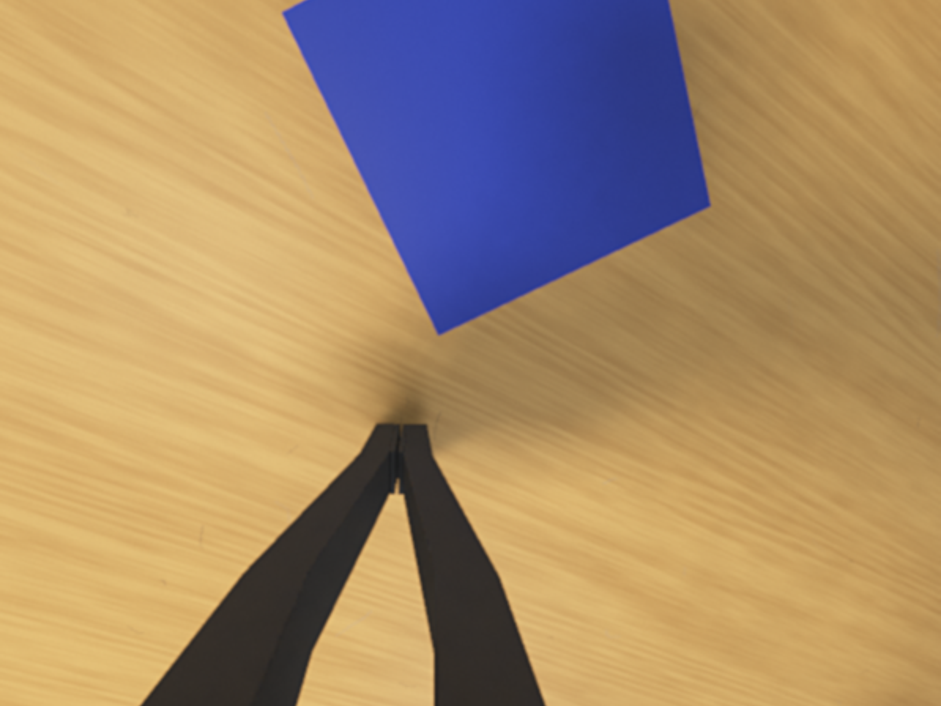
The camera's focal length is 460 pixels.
the spot at [839, 390] along-axis offset from the fingertips - 1.7cm.
the spot at [636, 691] forward offset from the jaw tips along the gripper's axis - 3.2cm.
the tile @ [506, 128] distance from lens - 12.8cm.
lateral move to align with the tile @ [506, 128] - 3.2cm to the right.
measured fingertip distance to the spot at [779, 468] - 15.4cm.
